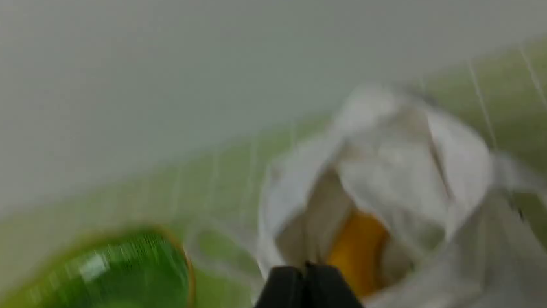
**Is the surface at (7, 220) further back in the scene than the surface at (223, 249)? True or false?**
true

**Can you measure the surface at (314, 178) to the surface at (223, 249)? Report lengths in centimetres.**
19.4 centimetres

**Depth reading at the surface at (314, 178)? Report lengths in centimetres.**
39.3 centimetres

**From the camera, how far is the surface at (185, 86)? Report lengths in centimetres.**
61.5 centimetres

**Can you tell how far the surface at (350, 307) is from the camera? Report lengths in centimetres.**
9.5 centimetres

